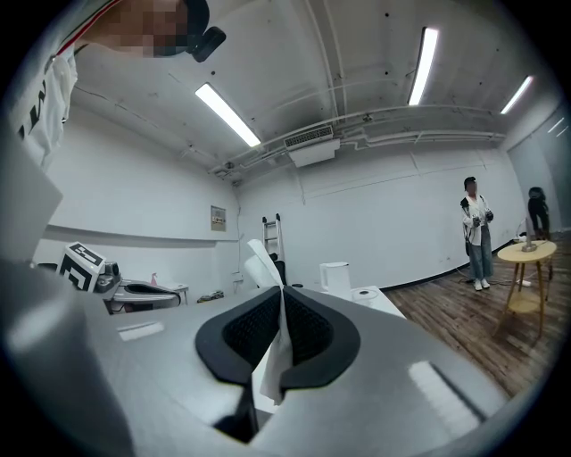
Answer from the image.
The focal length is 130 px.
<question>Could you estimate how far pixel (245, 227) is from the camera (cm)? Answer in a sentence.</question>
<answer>The distance between the lens and pixel (245, 227) is 313.0cm.</answer>
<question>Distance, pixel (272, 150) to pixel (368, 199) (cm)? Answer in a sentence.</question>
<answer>The estimated distance from pixel (368, 199) to pixel (272, 150) is 201.9cm.</answer>
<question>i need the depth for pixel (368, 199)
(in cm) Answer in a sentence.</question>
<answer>Pixel (368, 199) has a depth from the camera of 220.4cm.</answer>
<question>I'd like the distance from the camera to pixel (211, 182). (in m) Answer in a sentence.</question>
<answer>From where the picture was taken, pixel (211, 182) is about 2.626m away.</answer>
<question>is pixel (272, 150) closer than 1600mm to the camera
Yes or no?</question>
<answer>no</answer>
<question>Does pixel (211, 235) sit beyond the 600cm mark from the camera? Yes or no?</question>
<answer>no</answer>
